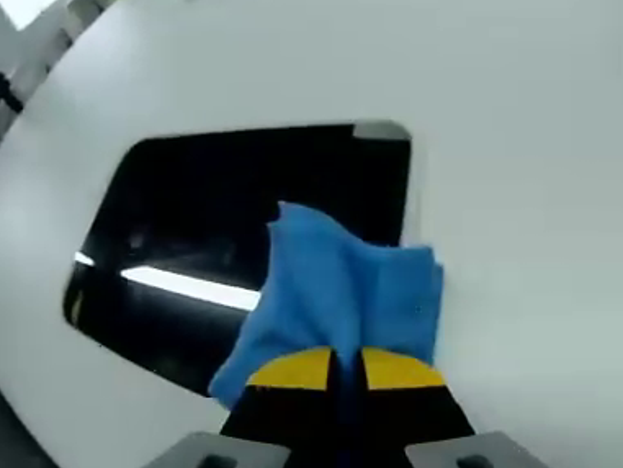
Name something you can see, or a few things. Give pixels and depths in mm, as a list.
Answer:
- white table [573,107]: 148 mm
- blue cloth [334,305]: 119 mm

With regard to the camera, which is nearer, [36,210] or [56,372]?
[56,372]

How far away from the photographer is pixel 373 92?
0.200 m

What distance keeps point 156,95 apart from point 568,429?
38.6 centimetres

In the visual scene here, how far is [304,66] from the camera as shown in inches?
9.26

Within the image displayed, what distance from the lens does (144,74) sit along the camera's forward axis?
1.097ft

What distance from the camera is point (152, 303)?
0.177 m

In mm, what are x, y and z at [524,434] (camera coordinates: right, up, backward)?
(80, -81, -99)

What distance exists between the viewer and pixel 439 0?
0.230 meters

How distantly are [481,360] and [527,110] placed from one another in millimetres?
137

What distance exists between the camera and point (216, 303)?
0.537ft

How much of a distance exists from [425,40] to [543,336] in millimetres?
206

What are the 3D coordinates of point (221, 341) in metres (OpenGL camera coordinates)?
(-0.042, -0.051, -0.154)

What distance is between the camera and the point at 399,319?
110 mm

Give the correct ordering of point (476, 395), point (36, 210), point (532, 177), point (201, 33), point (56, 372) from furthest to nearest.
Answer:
point (201, 33)
point (36, 210)
point (56, 372)
point (532, 177)
point (476, 395)

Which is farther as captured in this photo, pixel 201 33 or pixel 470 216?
pixel 201 33

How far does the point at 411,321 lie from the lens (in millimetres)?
110

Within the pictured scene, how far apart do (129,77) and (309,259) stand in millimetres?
367
